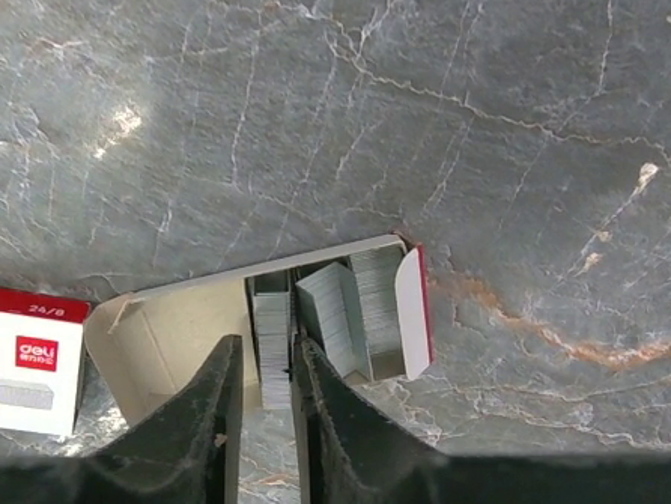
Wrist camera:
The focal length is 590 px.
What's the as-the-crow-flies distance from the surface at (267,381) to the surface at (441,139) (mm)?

80 mm

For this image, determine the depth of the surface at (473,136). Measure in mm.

139 mm

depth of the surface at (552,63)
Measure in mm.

133 mm

